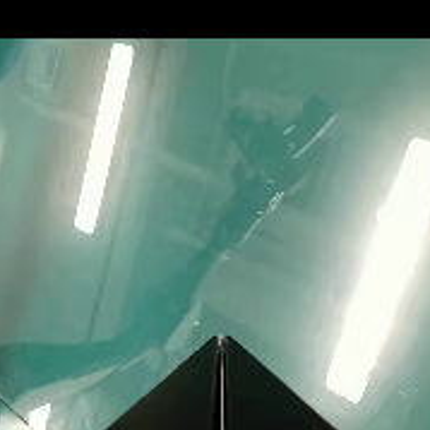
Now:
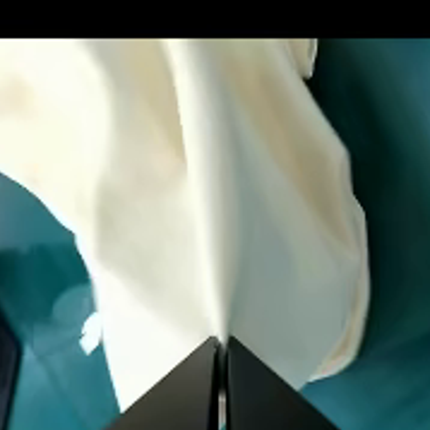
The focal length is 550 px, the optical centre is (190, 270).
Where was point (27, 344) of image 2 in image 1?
[1, 411]
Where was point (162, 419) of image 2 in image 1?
on the gripper
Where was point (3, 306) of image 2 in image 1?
out of view
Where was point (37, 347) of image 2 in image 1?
[11, 409]
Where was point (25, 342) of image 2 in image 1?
out of view
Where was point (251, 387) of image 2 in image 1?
on the gripper
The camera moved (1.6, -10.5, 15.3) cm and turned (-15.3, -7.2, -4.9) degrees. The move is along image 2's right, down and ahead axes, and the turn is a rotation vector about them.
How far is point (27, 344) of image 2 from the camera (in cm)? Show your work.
Match in image 1: (1, 411)
Lens distortion: small
Without the rotation = (1, 411) rotated by (15.3, 7.2, 4.9) degrees = (75, 246)
Disparity in y = 246 − 344 = -98 px
Pixels from centre = 246 − 270 = -24 px
Depth = (focal length × move down − pixels from centre × move ahead) ÷ disparity = (550 × (-10.5) − (-24) × 15.3) ÷ (-98) = (-5775 − (-367.2)) ÷ (-98) = -5407.8 ÷ (-98) = 55.2 cm
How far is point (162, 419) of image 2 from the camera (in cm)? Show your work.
Match in image 1: it moves with the camera, so can't triangulate
Depth ≈ 11.2 cm
